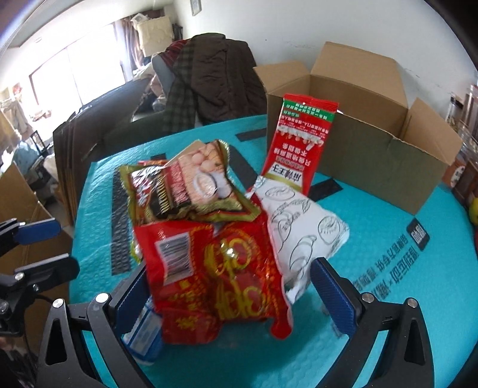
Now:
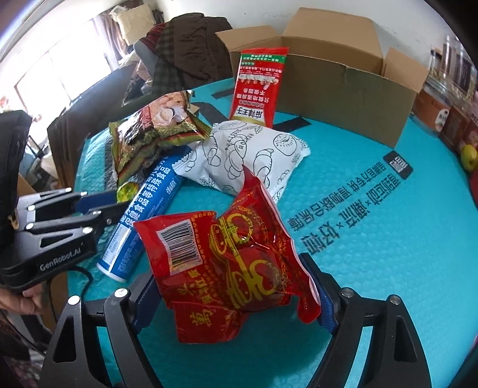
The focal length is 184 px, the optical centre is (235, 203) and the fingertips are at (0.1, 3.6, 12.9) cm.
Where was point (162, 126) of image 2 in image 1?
[202, 202]
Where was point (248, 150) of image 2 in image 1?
[291, 234]
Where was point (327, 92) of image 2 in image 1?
[366, 159]
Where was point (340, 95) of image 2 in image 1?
[377, 163]
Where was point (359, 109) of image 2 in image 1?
[392, 179]
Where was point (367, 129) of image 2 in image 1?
[393, 196]
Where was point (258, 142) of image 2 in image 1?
[303, 225]
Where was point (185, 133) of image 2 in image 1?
[227, 211]
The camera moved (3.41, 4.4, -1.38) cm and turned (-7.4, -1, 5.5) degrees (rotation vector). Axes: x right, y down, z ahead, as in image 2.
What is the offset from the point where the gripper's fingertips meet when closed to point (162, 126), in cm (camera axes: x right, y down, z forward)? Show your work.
Match in image 1: (202, 202)
Lens distortion: too large to triangulate
Depth ≈ 12.0 cm
Right of the camera ≈ -5.4 cm
Down from the camera ≈ -5.7 cm
From the fingertips = (right, down, depth) - fingertips = (-5.4, -5.7, 12.0) - (0.1, 3.6, 12.9) = (-5.5, -9.3, -0.9) cm
Between the fingers? no
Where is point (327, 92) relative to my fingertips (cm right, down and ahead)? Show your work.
Match in image 1: (366, 159)
Lens distortion: too large to triangulate
Depth ≈ 16.0 cm
Right of the camera ≈ 10.3 cm
Down from the camera ≈ -12.4 cm
From the fingertips = (right, down, depth) - fingertips = (10.3, -12.4, 16.0) - (0.1, 3.6, 12.9) = (10.2, -16.0, 3.1) cm
Between the fingers? no
